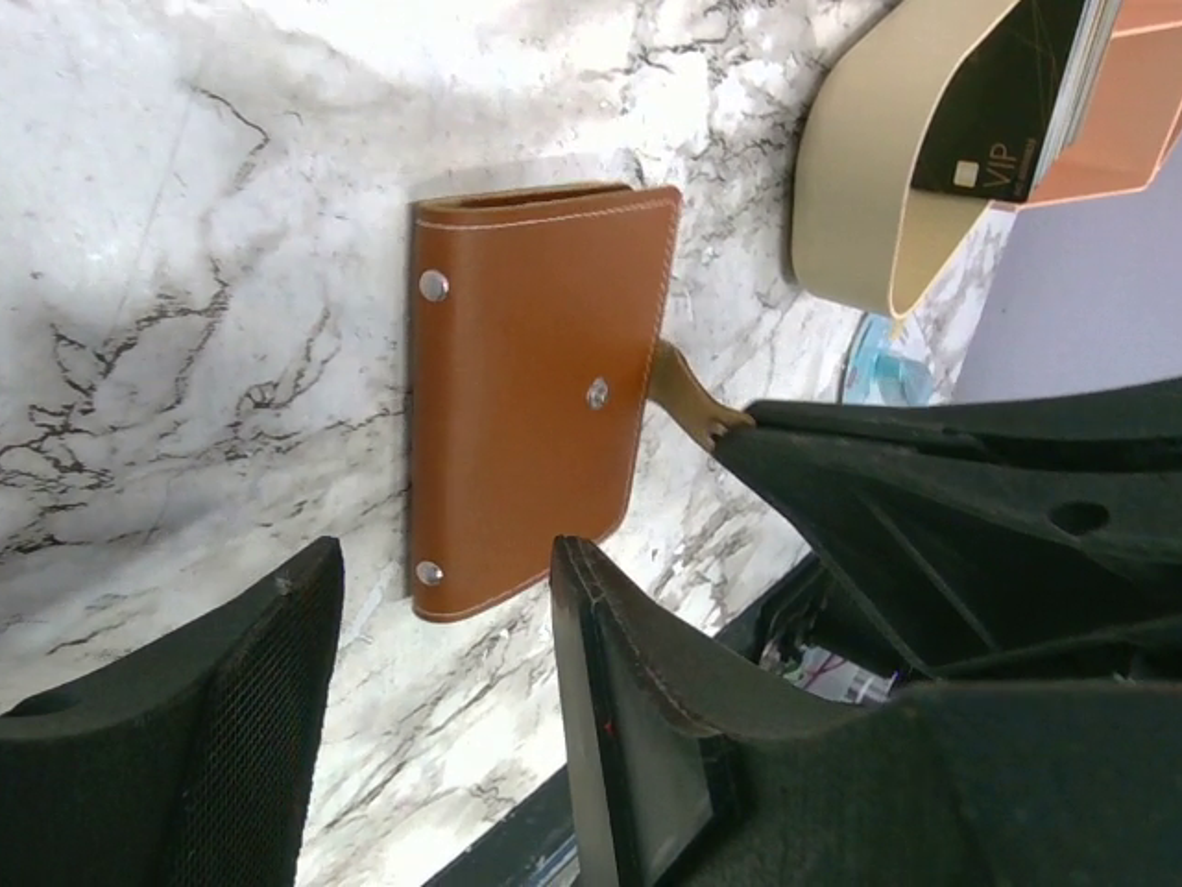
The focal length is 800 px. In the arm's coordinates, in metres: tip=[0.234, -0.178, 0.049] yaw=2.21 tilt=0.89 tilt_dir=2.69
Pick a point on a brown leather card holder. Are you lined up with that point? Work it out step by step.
Brown leather card holder: pixel (540, 263)
Where the gripper would land if lowered straight down: (312, 477)
Offset right in the picture: about 0.054 m
Offset up in the picture: about 0.039 m
Picture right, in the arm's axes = (cos(yaw), sin(yaw)) = (cos(2.21), sin(2.21)) = (-0.597, 0.803)
Picture up, in the arm's axes = (-sin(yaw), cos(yaw)) = (-0.803, -0.597)
Move = offset right * picture right + offset up * picture up = 0.054 * (-0.597, 0.803) + 0.039 * (-0.803, -0.597) = (-0.064, 0.020) m
Goal = tip + move = (0.234, -0.178) + (-0.064, 0.020) = (0.170, -0.158) m
Length of the move = sqrt((-0.064)^2 + 0.020^2) = 0.067 m
Lined up (within 0.02 m)? 0.067 >= 0.02, so no
